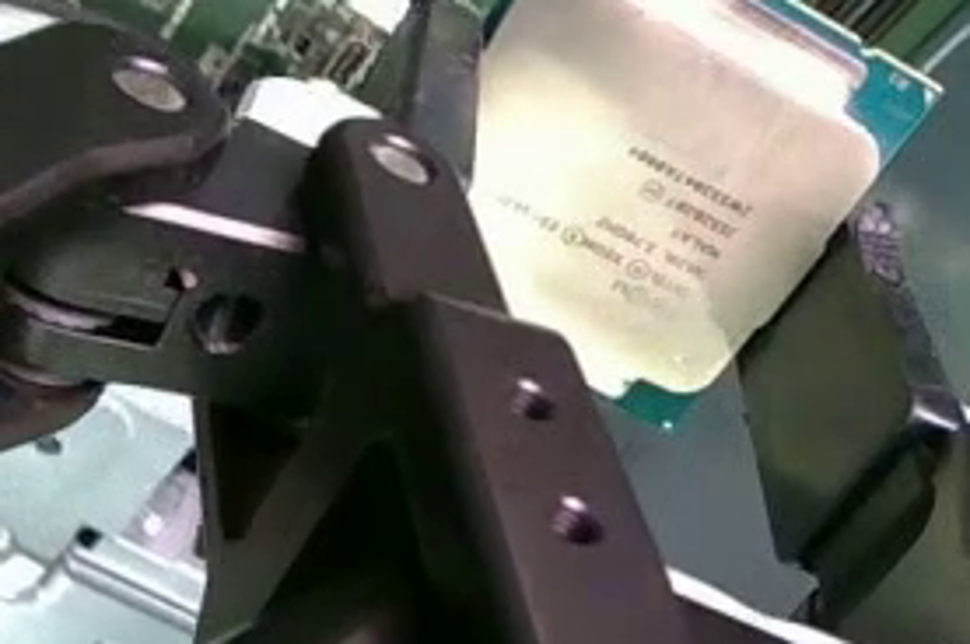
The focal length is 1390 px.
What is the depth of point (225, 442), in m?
0.109
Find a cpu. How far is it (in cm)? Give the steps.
Pixel: (681, 201)
Edges: (481, 57), (811, 263)
Apparent size = sqrt((811 - 481)**2 + (263 - 57)**2) = 389 px
Physical size ~ 4.2 cm
Distance from the camera = focal length * physical size / apparent size = 1390 * 4.2 / 389 = 15.0 cm
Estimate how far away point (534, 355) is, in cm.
9.0
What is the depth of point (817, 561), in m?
0.133
